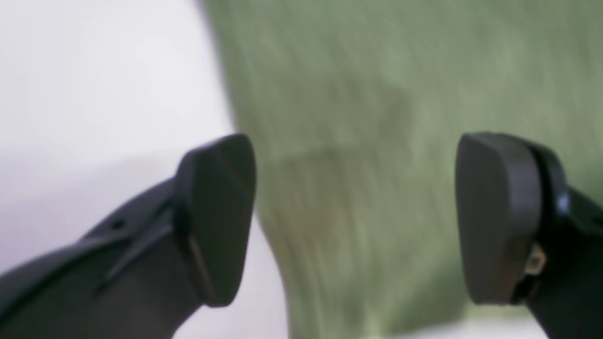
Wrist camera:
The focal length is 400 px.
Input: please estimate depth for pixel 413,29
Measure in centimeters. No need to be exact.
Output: 16 centimeters
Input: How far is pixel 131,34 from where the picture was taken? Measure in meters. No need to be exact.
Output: 0.20 meters
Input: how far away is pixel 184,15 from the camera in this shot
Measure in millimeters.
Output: 190 millimeters
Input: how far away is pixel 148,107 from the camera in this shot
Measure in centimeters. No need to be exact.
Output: 20 centimeters
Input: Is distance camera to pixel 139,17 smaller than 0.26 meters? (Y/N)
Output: Y
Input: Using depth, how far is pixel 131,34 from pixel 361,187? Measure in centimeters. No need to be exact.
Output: 13 centimeters
